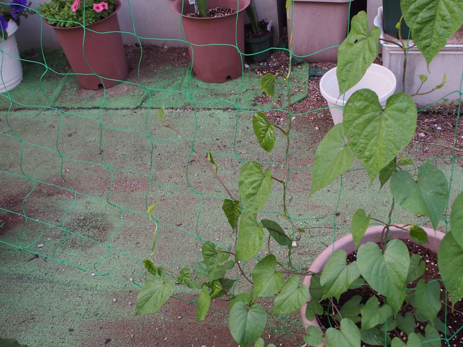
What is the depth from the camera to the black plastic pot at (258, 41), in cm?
331.6
